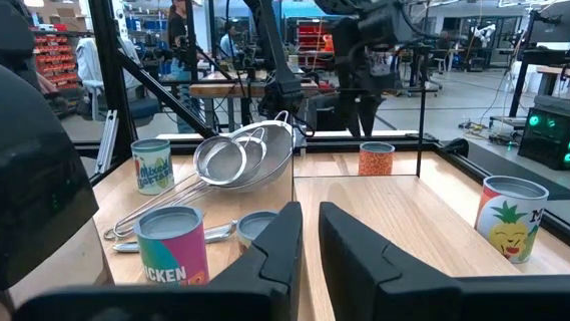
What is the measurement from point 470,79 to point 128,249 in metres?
5.907

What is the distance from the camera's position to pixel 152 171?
1.831ft

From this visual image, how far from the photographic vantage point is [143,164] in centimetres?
55.3

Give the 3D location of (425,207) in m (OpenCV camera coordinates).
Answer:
(0.182, 0.060, 0.421)

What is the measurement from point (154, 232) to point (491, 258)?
329 mm

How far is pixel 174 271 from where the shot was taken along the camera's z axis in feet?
0.985

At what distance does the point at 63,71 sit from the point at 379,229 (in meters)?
4.504

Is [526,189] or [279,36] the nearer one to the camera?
[526,189]

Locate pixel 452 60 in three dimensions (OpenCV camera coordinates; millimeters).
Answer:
(2482, -1477, 4835)

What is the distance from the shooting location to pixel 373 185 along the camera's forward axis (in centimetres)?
48.8

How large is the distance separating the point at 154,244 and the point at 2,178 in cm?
19.8

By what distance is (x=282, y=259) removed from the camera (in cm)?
6.7

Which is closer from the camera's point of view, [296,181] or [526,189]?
[526,189]

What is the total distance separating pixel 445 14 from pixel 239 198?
5.067 meters

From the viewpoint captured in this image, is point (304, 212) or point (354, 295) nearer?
point (354, 295)

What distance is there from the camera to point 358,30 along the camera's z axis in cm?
55.2

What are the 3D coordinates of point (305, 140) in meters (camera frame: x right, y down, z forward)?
(0.048, -0.047, 0.785)

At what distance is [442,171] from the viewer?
2.143 feet

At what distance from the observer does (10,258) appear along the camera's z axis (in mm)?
103

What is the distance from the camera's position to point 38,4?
3.791 metres

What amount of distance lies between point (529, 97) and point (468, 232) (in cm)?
490.2

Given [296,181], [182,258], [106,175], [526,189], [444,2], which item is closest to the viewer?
[182,258]

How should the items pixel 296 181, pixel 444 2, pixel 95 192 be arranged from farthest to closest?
1. pixel 444 2
2. pixel 95 192
3. pixel 296 181
